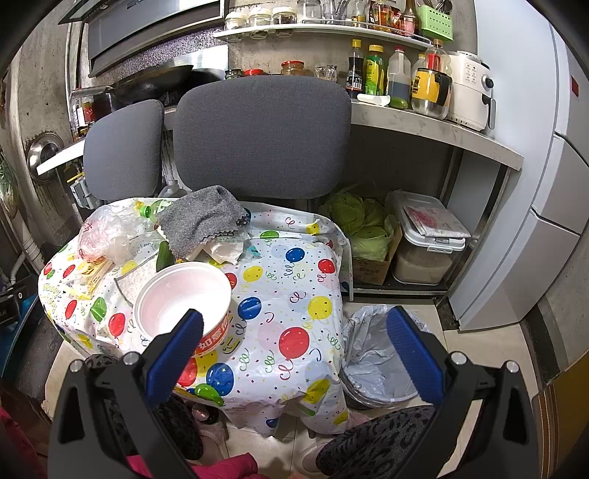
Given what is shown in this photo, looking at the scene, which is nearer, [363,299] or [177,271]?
[177,271]

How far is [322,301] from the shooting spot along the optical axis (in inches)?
13.74

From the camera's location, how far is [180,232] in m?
0.389

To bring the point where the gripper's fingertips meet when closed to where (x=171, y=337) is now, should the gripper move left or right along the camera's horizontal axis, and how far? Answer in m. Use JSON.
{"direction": "left", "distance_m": 0.053}

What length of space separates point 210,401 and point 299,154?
45.0 cm

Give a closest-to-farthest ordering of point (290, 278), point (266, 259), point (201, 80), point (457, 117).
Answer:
point (290, 278) → point (266, 259) → point (457, 117) → point (201, 80)

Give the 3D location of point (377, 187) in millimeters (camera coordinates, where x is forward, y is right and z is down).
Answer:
(929, 366, -269)

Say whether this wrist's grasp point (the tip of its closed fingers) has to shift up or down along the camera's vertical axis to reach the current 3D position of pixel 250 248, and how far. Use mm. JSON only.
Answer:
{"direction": "up", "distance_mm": 36}

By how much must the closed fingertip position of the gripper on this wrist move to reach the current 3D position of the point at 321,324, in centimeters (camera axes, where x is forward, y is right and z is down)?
(18.5, 3.9, 7.3)

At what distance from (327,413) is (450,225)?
0.750 meters

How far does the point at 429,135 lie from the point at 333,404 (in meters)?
0.592

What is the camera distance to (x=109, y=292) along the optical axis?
329 millimetres

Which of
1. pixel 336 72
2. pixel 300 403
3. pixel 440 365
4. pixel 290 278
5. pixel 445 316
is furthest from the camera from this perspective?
pixel 445 316

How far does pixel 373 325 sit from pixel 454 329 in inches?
20.52

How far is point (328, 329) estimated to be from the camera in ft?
1.011

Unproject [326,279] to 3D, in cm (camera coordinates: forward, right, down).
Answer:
(38.8, 5.6, 5.4)

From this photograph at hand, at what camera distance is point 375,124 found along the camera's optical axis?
43.8 centimetres

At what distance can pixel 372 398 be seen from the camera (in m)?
0.385

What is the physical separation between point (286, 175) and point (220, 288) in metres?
0.266

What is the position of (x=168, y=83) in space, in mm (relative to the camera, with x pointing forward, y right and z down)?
(563, -457, -599)

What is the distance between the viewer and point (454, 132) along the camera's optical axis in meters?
0.404

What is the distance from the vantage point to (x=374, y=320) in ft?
1.844

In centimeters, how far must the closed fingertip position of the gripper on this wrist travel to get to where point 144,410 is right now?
9.8

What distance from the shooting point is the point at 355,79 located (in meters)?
0.620

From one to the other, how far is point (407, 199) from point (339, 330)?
2.427 ft

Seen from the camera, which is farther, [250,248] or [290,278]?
[250,248]

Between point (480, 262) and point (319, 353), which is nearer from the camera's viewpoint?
point (319, 353)
